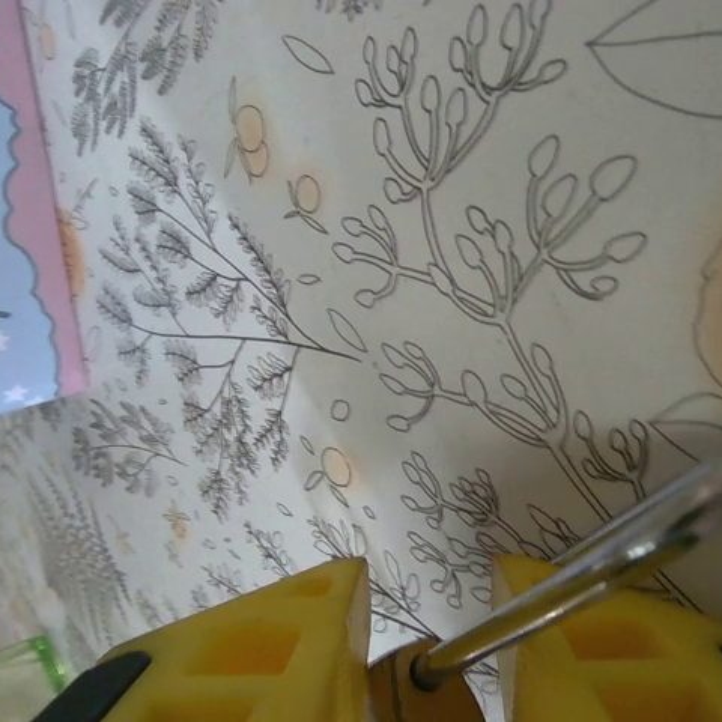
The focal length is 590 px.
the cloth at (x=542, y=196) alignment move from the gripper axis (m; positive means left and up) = -0.01, +0.06
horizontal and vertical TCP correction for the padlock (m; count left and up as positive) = -0.02, +0.02
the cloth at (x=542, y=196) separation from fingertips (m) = 0.06
